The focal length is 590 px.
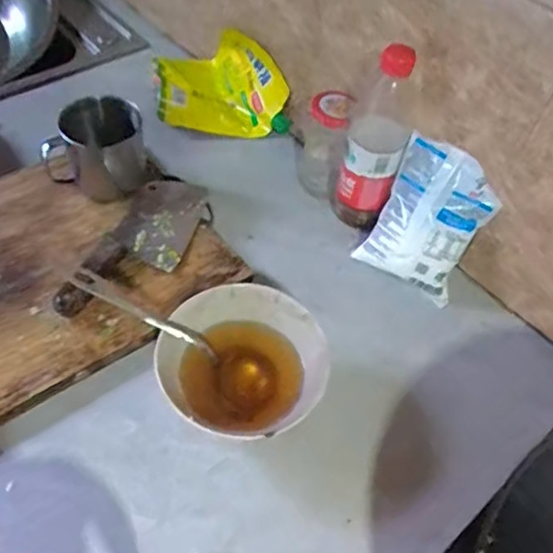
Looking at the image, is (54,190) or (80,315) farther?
(54,190)

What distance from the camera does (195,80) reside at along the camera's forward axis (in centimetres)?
80.8

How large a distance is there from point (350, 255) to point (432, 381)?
0.173 m

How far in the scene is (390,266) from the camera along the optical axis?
0.647m

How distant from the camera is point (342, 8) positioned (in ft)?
2.028

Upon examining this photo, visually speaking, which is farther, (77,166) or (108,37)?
(108,37)

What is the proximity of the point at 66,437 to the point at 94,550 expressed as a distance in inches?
3.95

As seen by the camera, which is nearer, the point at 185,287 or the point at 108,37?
the point at 185,287

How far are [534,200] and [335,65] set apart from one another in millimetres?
265

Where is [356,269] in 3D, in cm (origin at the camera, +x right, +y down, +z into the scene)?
(9.2, -0.8, 67.6)

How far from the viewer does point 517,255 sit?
60.9 centimetres

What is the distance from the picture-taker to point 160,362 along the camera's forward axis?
0.513 metres

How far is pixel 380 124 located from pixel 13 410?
0.449 meters

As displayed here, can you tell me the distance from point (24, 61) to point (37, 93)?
160 millimetres

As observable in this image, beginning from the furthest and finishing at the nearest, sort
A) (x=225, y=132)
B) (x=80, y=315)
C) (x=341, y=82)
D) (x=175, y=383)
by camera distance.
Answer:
1. (x=225, y=132)
2. (x=341, y=82)
3. (x=80, y=315)
4. (x=175, y=383)

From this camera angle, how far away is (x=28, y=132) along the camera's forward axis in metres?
0.836

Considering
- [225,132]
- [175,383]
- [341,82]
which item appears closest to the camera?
[175,383]

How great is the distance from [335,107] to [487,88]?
163mm

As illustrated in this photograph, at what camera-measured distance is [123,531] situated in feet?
1.600

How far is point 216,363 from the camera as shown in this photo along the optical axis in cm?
52.9

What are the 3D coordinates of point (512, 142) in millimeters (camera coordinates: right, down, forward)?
(223, -127, 553)

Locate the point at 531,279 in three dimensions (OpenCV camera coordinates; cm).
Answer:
(26.7, 0.3, 61.1)

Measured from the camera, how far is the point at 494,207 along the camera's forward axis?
1.988 feet
